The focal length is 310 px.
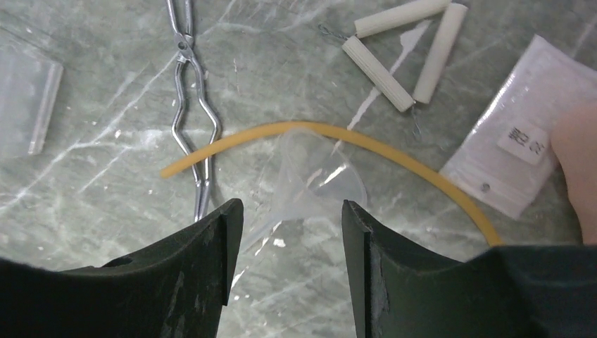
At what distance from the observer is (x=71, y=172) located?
238 millimetres

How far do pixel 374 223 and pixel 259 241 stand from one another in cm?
13.7

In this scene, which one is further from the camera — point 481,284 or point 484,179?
point 484,179

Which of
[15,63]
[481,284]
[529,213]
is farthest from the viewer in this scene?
[15,63]

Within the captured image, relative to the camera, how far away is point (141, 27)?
0.679 feet

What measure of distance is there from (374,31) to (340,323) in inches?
8.12

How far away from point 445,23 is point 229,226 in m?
0.160

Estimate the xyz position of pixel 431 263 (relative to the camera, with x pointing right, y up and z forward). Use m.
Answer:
(0.029, -0.022, 0.070)

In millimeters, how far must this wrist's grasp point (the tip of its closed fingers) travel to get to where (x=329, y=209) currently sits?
70

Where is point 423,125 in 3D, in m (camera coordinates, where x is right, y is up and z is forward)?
(0.076, 0.027, 0.194)

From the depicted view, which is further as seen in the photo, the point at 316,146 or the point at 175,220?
the point at 175,220

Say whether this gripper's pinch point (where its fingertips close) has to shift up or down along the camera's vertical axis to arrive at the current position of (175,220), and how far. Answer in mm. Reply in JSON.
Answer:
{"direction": "down", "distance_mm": 22}

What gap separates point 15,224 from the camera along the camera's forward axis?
25.6 cm

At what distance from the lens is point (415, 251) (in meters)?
0.080

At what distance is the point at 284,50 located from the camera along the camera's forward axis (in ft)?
0.645

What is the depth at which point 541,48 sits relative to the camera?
173mm

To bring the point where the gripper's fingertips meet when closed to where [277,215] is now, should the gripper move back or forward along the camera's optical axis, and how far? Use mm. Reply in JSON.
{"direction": "forward", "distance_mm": 71}

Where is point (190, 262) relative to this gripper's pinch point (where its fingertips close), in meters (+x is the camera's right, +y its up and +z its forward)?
(-0.025, -0.007, -0.066)

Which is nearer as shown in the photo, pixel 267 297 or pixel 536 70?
pixel 536 70

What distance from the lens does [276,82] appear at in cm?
20.2

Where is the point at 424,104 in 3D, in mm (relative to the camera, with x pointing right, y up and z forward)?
(76, 40, 192)

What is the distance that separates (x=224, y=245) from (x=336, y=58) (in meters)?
0.135

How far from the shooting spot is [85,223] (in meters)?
0.245

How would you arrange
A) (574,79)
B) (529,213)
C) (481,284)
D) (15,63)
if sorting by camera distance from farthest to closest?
(15,63) > (529,213) > (574,79) > (481,284)

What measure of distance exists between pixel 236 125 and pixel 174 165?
5.1cm

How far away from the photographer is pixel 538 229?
19.7 centimetres

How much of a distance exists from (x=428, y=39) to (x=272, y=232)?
164 mm
